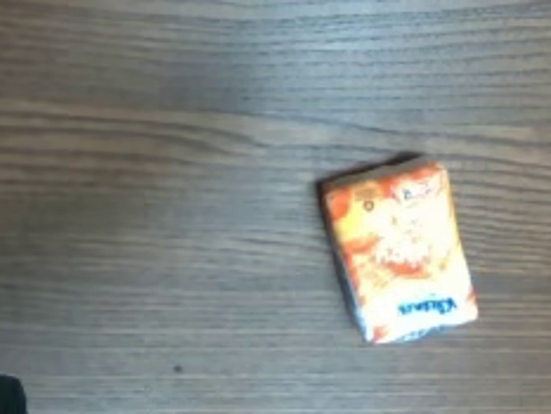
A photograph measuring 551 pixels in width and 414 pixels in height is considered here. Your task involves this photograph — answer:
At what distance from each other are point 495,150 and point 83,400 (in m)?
0.217

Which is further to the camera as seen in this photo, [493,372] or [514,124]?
[493,372]

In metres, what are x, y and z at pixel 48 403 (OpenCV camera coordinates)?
(-0.097, 0.084, 0.358)

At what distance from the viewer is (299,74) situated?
1.100 feet

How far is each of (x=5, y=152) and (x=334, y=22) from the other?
0.147 metres

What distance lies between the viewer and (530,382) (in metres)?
0.387

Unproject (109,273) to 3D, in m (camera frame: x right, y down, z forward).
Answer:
(-0.069, 0.027, 0.346)

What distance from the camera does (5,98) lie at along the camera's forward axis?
0.323m

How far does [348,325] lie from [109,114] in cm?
14.5

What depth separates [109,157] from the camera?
334 millimetres

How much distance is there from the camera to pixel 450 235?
0.328 metres

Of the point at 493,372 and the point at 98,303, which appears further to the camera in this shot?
the point at 493,372

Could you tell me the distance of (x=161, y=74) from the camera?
32.8 centimetres

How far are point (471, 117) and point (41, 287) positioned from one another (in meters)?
0.203

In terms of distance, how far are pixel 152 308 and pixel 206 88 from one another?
0.100 m

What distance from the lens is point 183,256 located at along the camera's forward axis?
1.144 ft

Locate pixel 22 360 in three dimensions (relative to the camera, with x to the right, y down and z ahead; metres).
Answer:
(-0.106, 0.064, 0.351)

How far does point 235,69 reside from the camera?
13.04 inches

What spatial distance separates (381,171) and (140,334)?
0.422 feet

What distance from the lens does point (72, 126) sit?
1.081 ft
